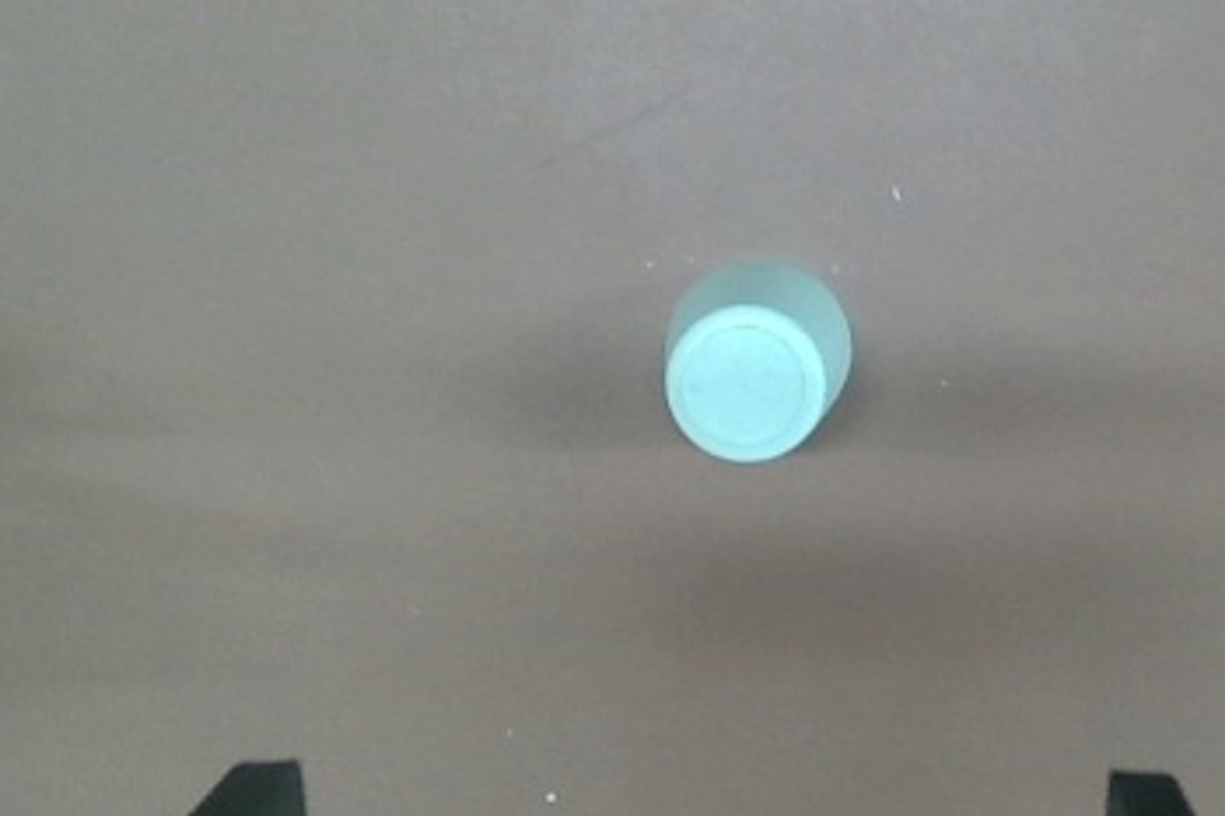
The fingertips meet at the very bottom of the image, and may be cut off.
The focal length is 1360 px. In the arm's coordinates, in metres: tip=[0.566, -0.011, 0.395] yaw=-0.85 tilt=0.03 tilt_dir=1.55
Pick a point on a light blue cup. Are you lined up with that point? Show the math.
Light blue cup: pixel (757, 330)
Going straight down, the gripper lands at: (794, 396)
Offset right in the picture ≈ -0.012 m
Offset up in the picture ≈ 0.023 m
Picture right, in the arm's axes = (cos(yaw), sin(yaw)) = (cos(-0.85), sin(-0.85)) = (0.660, -0.751)
Picture up, in the arm's axes = (-sin(yaw), cos(yaw)) = (0.751, 0.660)
Move = offset right · picture right + offset up · picture up = -0.012 · (0.660, -0.751) + 0.023 · (0.751, 0.660) = (0.009, 0.024) m
Target = tip + move = (0.566, -0.011) + (0.009, 0.024) = (0.575, 0.013) m
Length of the move = √(0.009² + 0.024²) = 0.026 m
Lined up (within 0.02 m)? 0.026 ≥ 0.02, so no
